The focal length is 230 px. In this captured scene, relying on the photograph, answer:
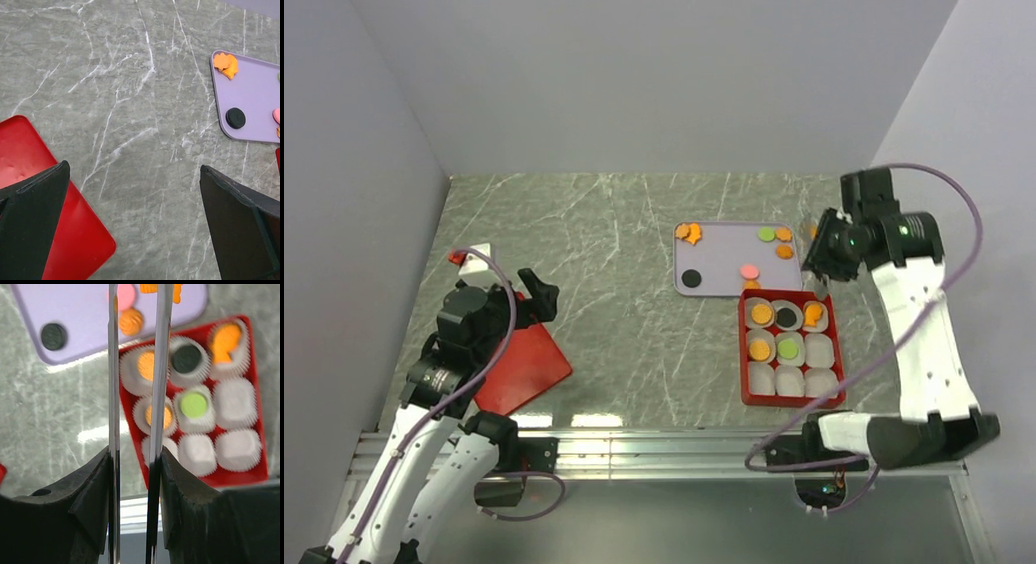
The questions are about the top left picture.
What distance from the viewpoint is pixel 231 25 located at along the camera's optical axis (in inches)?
23.59

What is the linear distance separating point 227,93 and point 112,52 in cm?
26.6

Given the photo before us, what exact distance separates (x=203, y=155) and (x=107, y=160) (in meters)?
0.187

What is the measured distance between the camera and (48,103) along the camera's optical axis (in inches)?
14.59

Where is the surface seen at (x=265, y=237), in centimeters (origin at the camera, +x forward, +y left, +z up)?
(6.9, -3.9, -3.0)

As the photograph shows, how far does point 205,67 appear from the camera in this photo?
516mm

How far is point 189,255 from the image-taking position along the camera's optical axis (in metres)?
0.369

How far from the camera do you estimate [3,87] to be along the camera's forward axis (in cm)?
35.4

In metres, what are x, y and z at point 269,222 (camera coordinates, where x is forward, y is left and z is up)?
(0.067, -0.039, -0.025)

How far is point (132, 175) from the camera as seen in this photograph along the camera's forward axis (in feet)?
1.246

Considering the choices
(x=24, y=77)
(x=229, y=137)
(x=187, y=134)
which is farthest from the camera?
(x=229, y=137)

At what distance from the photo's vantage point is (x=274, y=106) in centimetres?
55.1

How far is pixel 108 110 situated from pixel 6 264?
1.095 ft

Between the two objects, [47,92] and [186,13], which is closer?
[47,92]

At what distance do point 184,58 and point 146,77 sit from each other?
4.49 inches

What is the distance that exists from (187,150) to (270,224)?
0.366m

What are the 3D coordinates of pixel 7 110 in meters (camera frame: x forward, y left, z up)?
(0.346, 0.201, 0.044)

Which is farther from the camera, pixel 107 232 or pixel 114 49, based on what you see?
pixel 114 49

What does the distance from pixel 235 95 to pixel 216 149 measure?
15.2 cm

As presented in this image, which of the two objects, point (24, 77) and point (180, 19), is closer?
point (24, 77)

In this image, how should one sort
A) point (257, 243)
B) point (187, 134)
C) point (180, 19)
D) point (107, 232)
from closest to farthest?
point (257, 243) → point (107, 232) → point (187, 134) → point (180, 19)

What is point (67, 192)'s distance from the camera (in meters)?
0.335

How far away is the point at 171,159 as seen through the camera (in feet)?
1.356
